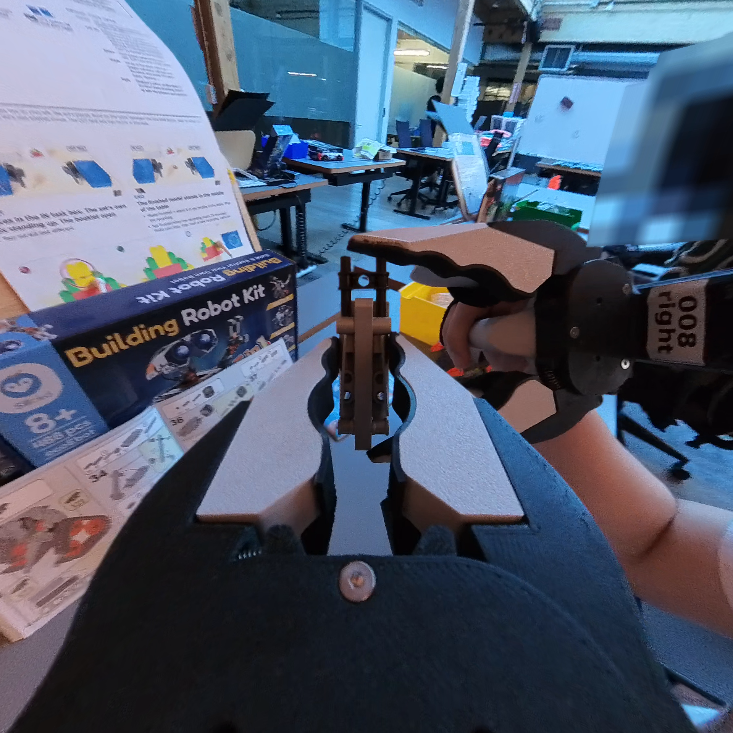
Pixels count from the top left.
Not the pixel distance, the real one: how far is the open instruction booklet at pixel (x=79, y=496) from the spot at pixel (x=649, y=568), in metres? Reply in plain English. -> Somewhere around 0.531 m.
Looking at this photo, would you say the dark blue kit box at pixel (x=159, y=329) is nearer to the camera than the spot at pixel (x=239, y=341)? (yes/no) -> yes
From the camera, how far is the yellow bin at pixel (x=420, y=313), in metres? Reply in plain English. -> Depth: 0.642 m.
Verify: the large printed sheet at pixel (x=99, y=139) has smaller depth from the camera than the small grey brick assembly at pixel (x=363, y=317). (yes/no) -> no
